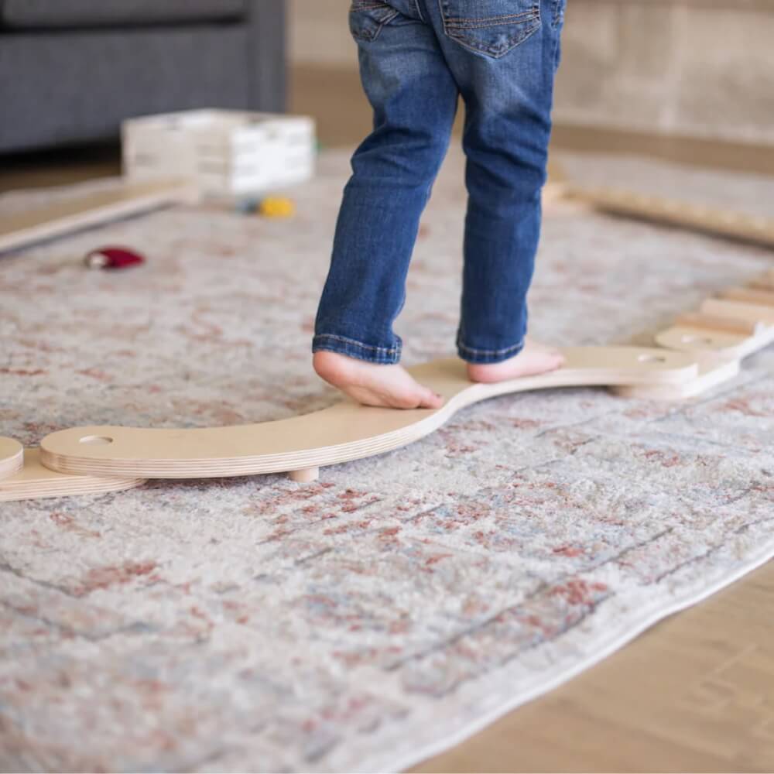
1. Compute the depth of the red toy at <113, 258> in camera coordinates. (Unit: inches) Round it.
114 inches.
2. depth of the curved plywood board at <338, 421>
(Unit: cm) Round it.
Around 208 centimetres.
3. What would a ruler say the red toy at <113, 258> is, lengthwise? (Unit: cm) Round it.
That's around 9 centimetres.
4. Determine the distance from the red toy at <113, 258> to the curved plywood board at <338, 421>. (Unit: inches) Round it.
Estimated: 36 inches.
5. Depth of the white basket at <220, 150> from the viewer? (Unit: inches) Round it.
Somewhere near 144 inches.
